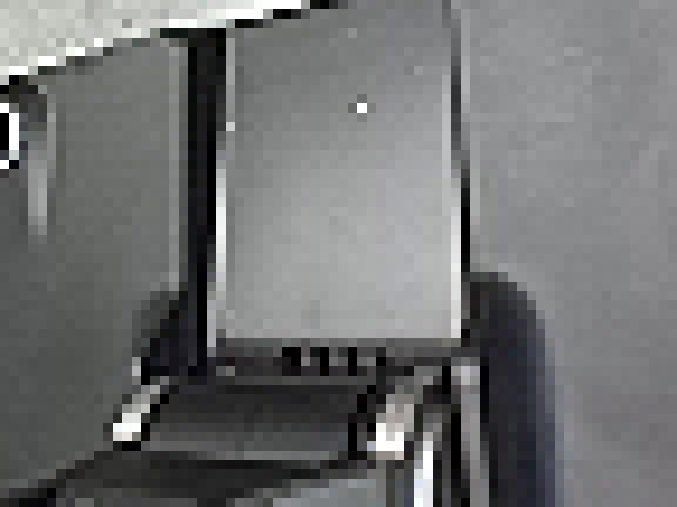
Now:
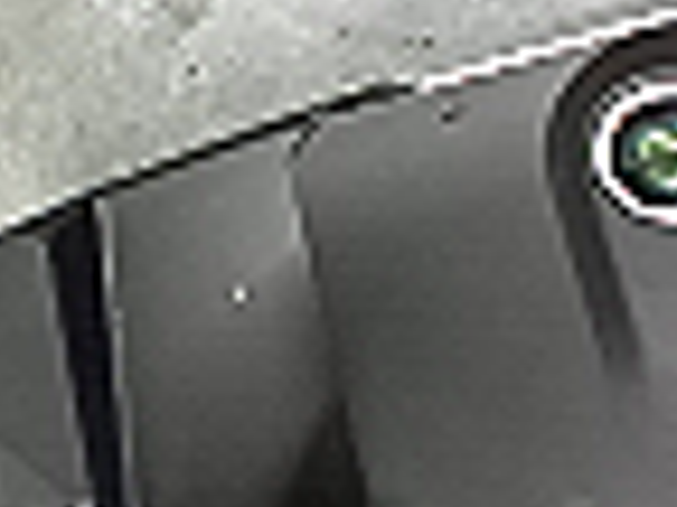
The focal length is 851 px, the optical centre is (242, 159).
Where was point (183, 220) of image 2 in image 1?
[315, 48]
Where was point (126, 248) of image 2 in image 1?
[248, 72]
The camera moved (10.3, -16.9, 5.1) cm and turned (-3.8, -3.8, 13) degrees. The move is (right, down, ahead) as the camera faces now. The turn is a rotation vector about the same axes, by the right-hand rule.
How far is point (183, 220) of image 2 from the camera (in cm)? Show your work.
Match in image 1: (315, 48)
Lens distortion: small
With the camera's turn undone = (315, 48) rotated by (3.8, 3.8, -13) degrees = (339, -31)
Shift in y = -31 − 220 = -251 px
Pixels from centre = -31 − 159 = -190 px
Depth = (focal length × move down − pixels from centre × move ahead) / shift = (851 × (-16.9) − (-190) × 5.1) / (-251) = (-14381.9 − (-969)) / (-251) = -13412.9 / (-251) = 53.4 cm
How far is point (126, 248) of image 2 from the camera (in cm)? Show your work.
Match in image 1: (248, 72)
Lens distortion: small
With the camera's turn undone = (248, 72) rotated by (3.8, 3.8, -13) degrees = (278, 9)
Shift in y = 9 − 248 = -239 px
Pixels from centre = 9 − 159 = -150 px
Depth = (focal length × move down − pixels from centre × move ahead) / shift = (851 × (-16.9) − (-150) × 5.1) / (-239) = (-14381.9 − (-765)) / (-239) = -13616.9 / (-239) = 57.0 cm
